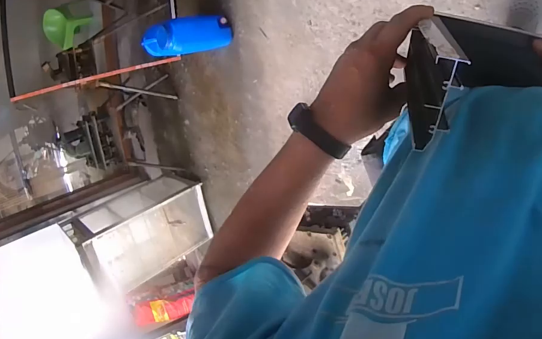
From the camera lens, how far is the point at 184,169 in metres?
2.758

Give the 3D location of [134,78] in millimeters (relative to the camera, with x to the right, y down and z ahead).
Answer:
(-1120, -658, 2754)

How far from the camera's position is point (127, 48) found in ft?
9.036

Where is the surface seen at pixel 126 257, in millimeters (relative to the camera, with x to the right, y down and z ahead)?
(-1013, 619, 2369)

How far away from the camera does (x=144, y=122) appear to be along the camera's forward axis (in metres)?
2.902

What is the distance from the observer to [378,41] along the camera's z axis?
33.1 centimetres

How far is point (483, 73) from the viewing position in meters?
1.192

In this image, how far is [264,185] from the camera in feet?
1.275

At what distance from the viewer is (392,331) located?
0.631ft

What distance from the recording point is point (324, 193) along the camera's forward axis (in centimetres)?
187.8

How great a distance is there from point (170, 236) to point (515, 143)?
2622mm

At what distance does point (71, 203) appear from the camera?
2589 mm

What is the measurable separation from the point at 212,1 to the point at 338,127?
74.84 inches

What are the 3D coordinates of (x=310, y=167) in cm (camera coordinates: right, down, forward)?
(4.0, -0.3, 37.0)
